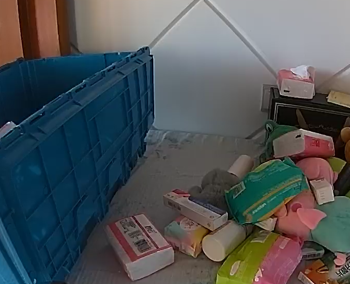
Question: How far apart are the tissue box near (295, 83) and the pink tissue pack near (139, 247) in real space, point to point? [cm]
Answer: 54.6 cm

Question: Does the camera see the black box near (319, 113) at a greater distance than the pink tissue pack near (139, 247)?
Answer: yes

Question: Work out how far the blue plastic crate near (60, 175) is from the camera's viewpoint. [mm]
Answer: 412 mm

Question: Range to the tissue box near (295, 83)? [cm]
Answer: 75.2 cm

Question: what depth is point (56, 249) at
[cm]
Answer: 41.0 cm

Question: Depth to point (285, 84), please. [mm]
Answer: 762 mm

